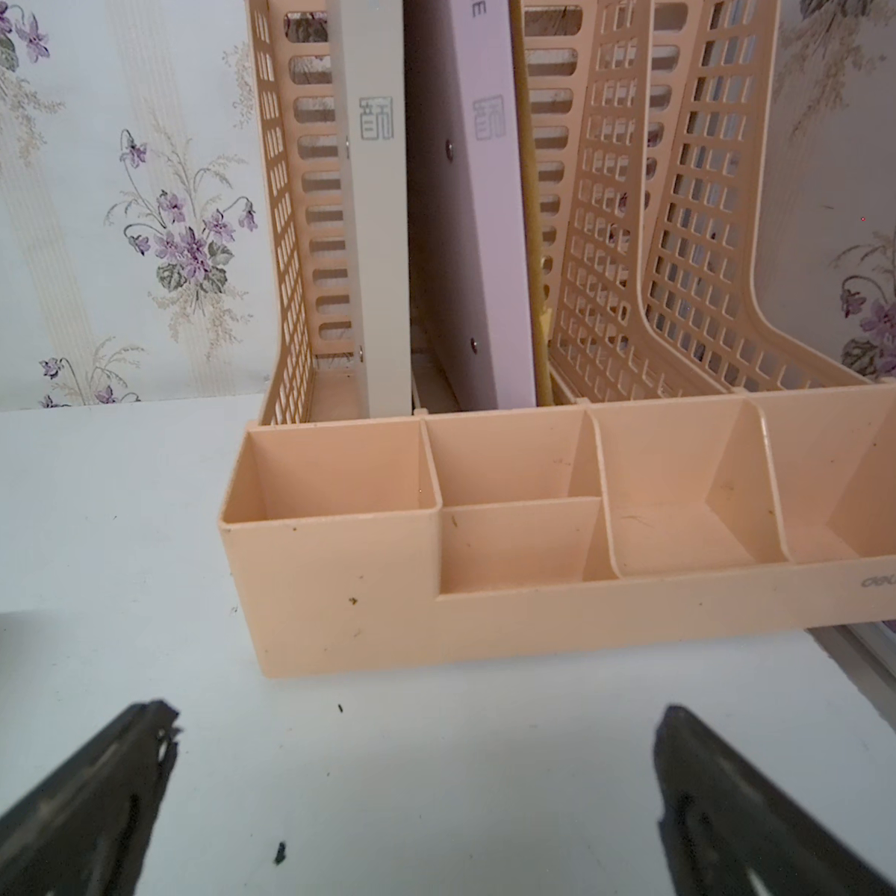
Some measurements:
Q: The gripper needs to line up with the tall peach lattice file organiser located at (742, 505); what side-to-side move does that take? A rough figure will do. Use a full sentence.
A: Lining my fingers up with the tall peach lattice file organiser located at (742, 505) takes a sideways move of 0.17 meters to the right.
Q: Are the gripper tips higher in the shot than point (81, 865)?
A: Yes.
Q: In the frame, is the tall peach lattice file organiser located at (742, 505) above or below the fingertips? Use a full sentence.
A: In the frame, the tall peach lattice file organiser located at (742, 505) is above the fingertips.
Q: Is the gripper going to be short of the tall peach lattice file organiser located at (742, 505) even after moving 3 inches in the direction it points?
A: Yes
